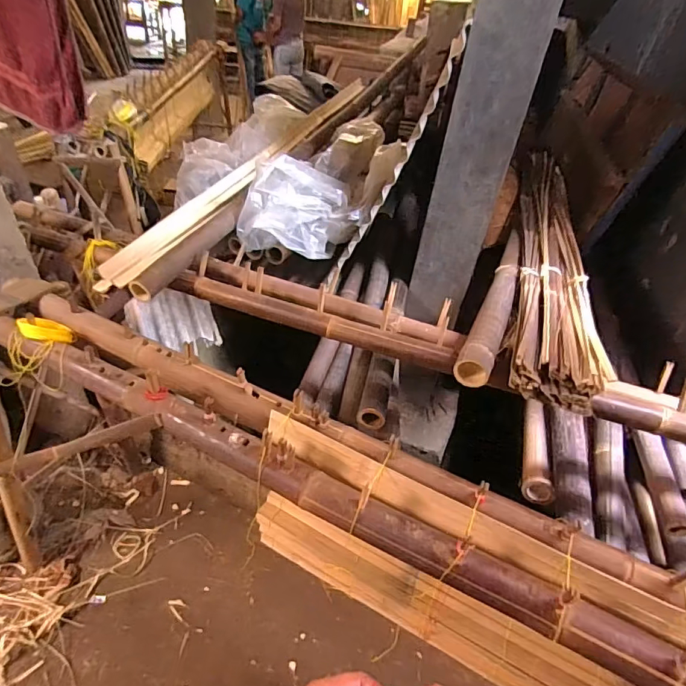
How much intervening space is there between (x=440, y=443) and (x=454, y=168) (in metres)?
1.231

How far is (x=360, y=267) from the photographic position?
1875mm

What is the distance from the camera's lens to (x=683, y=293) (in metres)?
1.532

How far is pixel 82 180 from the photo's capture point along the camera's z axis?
200.7 cm

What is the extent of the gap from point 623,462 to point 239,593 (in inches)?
49.14

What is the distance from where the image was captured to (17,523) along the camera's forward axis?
134.6cm

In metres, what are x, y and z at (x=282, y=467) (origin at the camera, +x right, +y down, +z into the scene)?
(-0.106, 0.217, 0.804)

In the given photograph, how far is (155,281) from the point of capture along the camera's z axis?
120.2 cm

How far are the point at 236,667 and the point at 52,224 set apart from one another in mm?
1480

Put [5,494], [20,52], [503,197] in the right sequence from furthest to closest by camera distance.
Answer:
[503,197]
[5,494]
[20,52]

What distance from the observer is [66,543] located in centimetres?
152.1

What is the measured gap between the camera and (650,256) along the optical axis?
1.709m

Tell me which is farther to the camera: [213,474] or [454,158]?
[213,474]

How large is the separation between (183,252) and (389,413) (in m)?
0.742

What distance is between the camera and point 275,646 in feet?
4.605

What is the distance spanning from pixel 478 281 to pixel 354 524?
3.791ft

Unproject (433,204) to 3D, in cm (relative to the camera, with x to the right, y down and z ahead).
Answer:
(29.5, -45.6, 154.9)

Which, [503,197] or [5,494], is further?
[503,197]

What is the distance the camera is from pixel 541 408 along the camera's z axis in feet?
5.078

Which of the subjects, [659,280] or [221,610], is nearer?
[221,610]

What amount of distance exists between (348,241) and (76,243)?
0.898 meters

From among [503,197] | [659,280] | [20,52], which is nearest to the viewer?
[20,52]

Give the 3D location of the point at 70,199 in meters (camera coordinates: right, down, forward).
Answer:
(-1.201, -0.629, 2.001)
